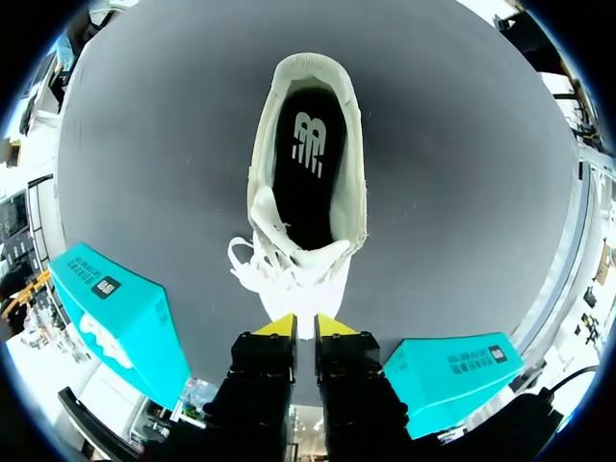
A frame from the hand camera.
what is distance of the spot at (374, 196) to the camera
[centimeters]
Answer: 22.0
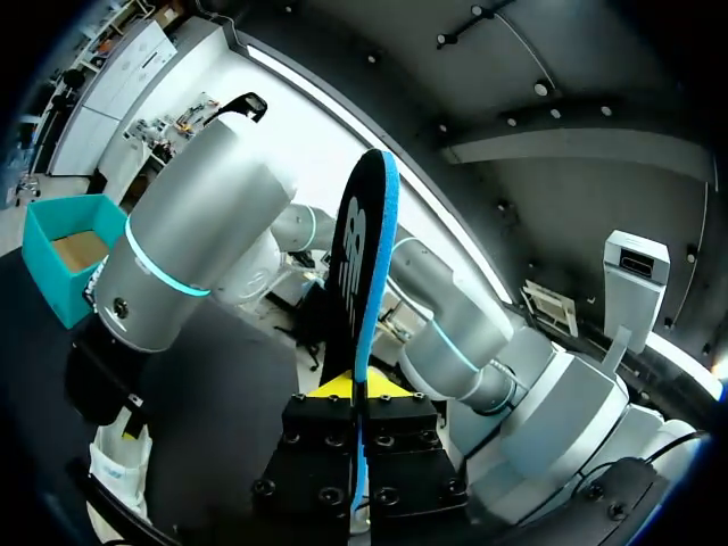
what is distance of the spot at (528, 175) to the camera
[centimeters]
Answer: 221.0
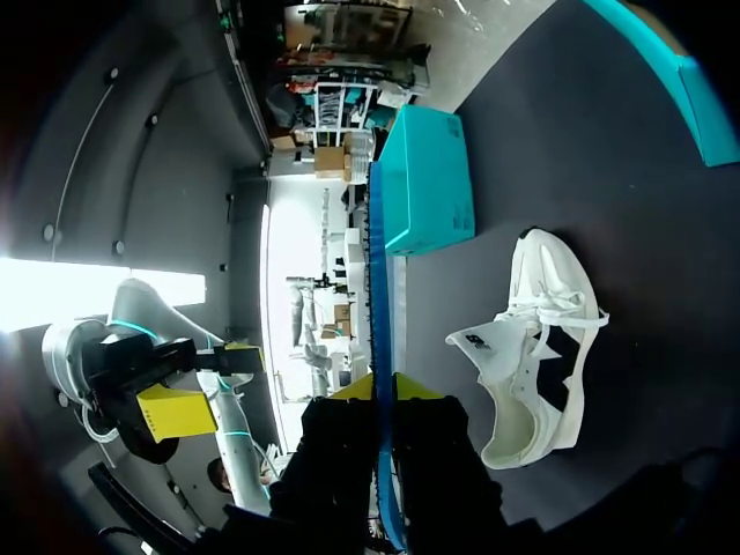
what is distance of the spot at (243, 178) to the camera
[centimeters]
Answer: 415.9
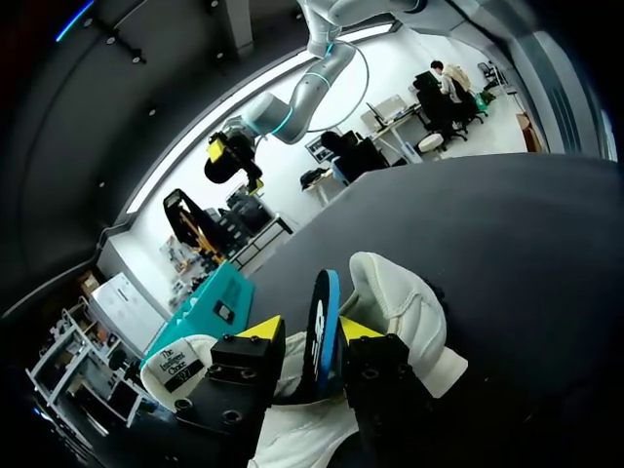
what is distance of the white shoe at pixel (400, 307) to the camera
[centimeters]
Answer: 9.6
